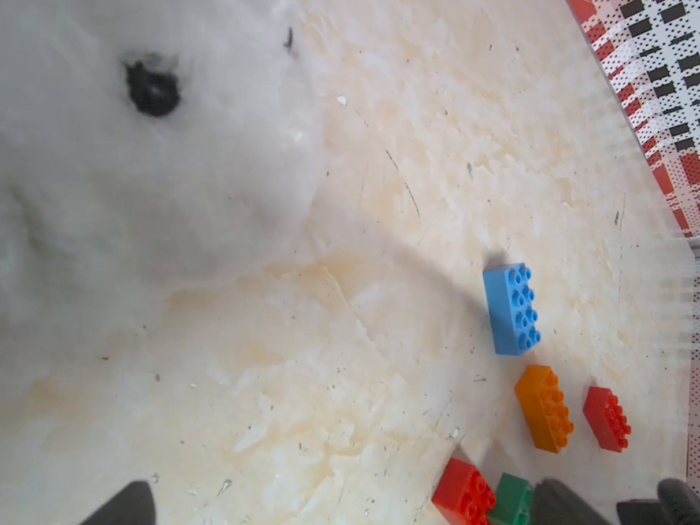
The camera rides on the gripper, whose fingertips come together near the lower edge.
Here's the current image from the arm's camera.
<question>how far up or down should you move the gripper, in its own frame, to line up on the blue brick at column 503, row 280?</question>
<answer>4.5 cm down.</answer>
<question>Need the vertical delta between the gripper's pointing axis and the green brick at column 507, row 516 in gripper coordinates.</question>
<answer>16.0 cm down.</answer>
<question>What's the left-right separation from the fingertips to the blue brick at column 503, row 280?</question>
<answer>12.4 cm right.</answer>
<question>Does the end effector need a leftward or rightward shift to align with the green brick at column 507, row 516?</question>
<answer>Right.</answer>
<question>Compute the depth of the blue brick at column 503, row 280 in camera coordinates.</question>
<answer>Roughly 29.7 cm.</answer>
